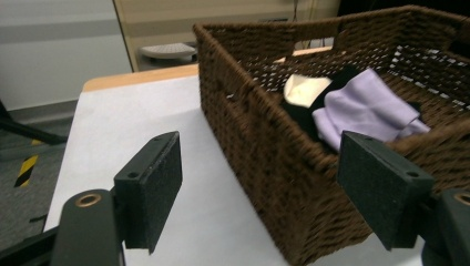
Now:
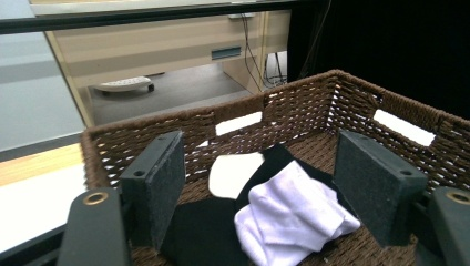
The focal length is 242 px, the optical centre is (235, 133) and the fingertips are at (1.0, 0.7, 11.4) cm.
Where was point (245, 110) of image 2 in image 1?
[321, 32]
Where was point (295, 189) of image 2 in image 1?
[373, 88]
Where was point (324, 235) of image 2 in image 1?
[397, 128]
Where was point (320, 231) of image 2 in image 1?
[394, 123]
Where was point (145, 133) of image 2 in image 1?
[239, 37]
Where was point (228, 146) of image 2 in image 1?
[302, 66]
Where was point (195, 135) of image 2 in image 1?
[276, 49]
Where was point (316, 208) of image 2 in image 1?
[393, 103]
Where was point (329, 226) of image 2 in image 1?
[404, 118]
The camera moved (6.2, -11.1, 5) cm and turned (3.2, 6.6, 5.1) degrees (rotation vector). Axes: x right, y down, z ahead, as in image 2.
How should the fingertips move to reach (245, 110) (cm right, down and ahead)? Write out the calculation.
In image 1: (321, 32)
Lens distortion: small
With the camera's turn undone = (321, 32) rotated by (-3.2, -6.6, -5.1) degrees = (281, 45)
Disparity in y = 45 - 110 = -65 px
Pixels from centre = 45 - 133 = -88 px
Depth = (focal length × move down - pixels from centre × move ahead) / disparity = (242 × (-11.1) - (-88) × 5) / (-65) = (-2686.2 - (-440)) / (-65) = -2246.2 / (-65) = 34.6 cm
Right of the camera = (x - centre x) × depth / focal length = (245 - 235) × 34.6 / 242 = 1.4 cm
Down from the camera = (y - centre y) × depth / focal length = (110 - 133) × 34.6 / 242 = -3.3 cm
Offset = (right, down, depth) - fingertips = (1.4, -3.3, 34.6) - (1.0, 0.7, 11.4) = (0.4, -4.0, 23.2) cm
Between the fingers? no
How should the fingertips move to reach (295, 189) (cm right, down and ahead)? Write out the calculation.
In image 1: (373, 88)
Lens distortion: small
With the camera's turn undone = (373, 88) rotated by (-3.2, -6.6, -5.1) degrees = (334, 94)
Disparity in y = 94 - 189 = -95 px
Pixels from centre = 94 - 133 = -39 px
Depth = (focal length × move down - pixels from centre × move ahead) / disparity = (242 × (-11.1) - (-39) × 5) / (-95) = (-2686.2 - (-195)) / (-95) = -2491.2 / (-95) = 26.2 cm
Right of the camera = (x - centre x) × depth / focal length = (295 - 235) × 26.2 / 242 = 6.5 cm
Down from the camera = (y - centre y) × depth / focal length = (189 - 133) × 26.2 / 242 = 6.1 cm
Offset = (right, down, depth) - fingertips = (6.5, 6.1, 26.2) - (1.0, 0.7, 11.4) = (5.5, 5.4, 14.8) cm
Between the fingers? no
